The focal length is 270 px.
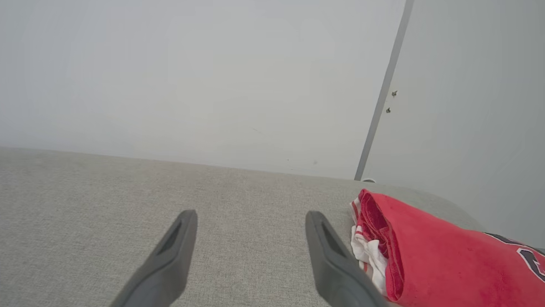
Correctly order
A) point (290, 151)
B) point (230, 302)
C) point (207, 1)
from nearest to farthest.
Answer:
point (230, 302), point (207, 1), point (290, 151)

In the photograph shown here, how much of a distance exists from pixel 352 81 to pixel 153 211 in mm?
463

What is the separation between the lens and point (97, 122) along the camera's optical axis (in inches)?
23.41

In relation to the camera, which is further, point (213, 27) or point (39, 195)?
point (213, 27)

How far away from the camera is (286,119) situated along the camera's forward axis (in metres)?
0.610

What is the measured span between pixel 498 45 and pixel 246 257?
64.7 centimetres

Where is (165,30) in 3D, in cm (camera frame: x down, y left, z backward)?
(-23.9, 20.9, -52.8)

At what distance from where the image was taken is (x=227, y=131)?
24.21 inches

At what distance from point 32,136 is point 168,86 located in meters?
0.370

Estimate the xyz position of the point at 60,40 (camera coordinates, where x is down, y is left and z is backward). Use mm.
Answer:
(-232, 433, -525)

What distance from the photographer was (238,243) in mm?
279

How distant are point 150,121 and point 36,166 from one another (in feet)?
0.808

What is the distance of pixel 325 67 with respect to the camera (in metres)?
0.571

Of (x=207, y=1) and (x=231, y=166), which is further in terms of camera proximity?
(x=231, y=166)

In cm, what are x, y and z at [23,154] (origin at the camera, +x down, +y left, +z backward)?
(0.0, 43.4, -43.0)

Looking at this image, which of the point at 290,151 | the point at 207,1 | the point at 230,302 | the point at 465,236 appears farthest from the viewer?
the point at 290,151

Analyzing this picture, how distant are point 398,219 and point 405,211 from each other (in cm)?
2.2

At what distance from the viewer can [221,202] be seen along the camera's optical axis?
1.129ft

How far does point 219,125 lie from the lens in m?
0.609

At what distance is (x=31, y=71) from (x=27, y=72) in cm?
1.2

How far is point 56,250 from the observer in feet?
0.781

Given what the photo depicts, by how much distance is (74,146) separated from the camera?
61.3 centimetres

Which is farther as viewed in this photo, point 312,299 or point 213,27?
point 213,27
